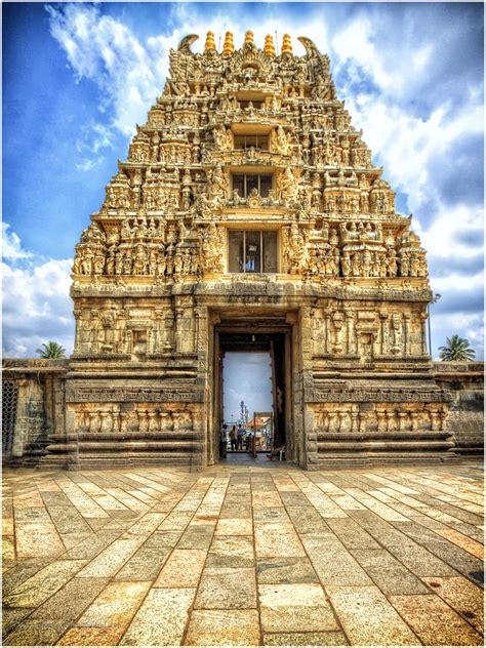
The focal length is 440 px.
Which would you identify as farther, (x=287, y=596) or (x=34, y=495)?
(x=34, y=495)

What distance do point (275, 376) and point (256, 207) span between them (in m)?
8.31

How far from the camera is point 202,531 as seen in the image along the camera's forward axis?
20.3 ft

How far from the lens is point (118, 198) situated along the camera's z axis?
16125 millimetres

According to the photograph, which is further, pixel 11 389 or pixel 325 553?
pixel 11 389

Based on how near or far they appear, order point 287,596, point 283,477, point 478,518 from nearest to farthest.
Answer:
point 287,596
point 478,518
point 283,477

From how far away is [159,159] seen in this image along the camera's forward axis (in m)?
17.2

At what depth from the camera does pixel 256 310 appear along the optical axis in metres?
14.2

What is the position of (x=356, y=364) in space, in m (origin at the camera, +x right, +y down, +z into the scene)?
(3.88, 1.39, 14.90)

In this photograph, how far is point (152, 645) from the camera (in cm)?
327

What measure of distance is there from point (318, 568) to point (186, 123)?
17410 mm

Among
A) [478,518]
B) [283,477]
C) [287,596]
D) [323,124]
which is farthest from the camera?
[323,124]

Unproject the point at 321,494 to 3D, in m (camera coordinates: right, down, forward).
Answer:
(1.59, 3.46, 8.83)

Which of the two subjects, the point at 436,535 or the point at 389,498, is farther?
the point at 389,498

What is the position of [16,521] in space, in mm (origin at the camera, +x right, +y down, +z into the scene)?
(-3508, 3062, 6758)

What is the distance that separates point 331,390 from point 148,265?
754cm

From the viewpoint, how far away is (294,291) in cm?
1390

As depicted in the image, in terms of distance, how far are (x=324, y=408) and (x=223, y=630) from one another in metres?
9.96

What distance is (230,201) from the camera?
14984 millimetres

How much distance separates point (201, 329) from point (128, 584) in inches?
389

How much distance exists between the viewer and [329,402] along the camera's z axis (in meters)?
13.1

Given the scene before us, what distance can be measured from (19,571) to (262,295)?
10.2m

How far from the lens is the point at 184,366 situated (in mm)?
14141
